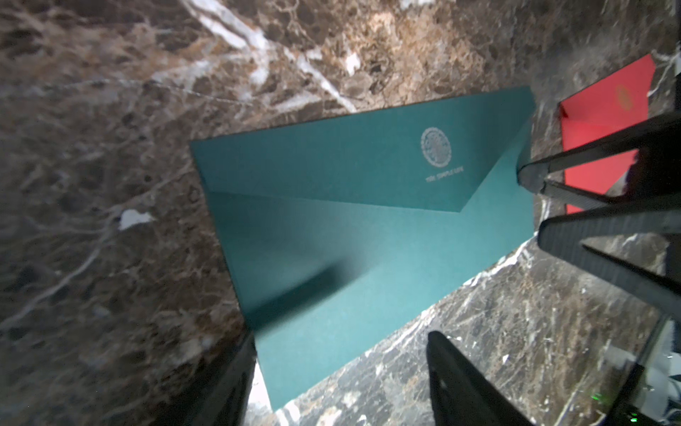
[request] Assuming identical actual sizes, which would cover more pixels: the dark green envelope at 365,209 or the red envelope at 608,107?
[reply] The dark green envelope
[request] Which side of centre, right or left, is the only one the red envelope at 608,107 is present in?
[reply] Right
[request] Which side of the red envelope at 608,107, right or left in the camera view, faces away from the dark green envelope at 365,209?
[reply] Right
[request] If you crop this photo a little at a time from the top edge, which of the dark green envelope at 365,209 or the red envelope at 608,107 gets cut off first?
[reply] The red envelope
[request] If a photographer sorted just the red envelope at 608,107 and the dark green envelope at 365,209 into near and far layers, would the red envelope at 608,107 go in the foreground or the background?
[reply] The background
